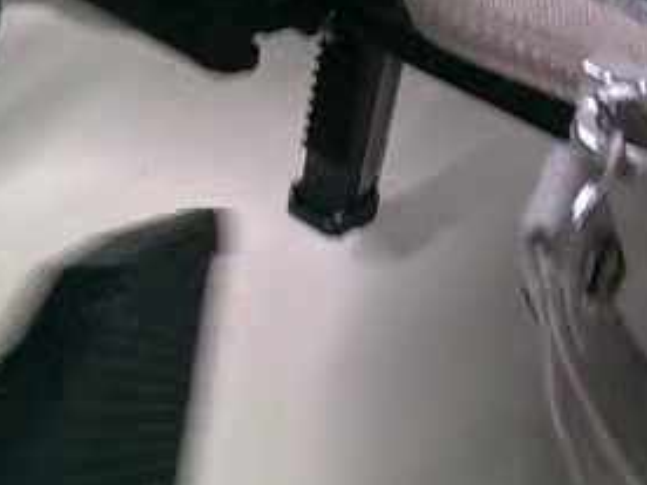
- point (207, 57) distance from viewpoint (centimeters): 9.6
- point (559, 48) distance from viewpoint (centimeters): 7.8
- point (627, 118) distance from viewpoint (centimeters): 6.9
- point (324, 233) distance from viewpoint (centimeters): 14.1
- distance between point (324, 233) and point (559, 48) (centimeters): 6.9
